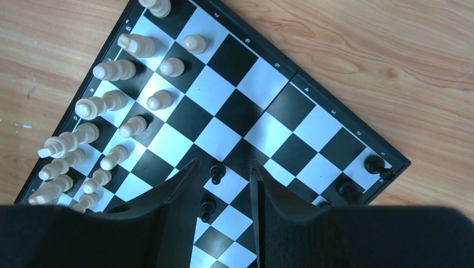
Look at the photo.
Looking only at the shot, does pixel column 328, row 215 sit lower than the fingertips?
yes
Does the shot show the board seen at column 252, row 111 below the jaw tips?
no
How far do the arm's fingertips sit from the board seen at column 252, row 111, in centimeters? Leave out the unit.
8
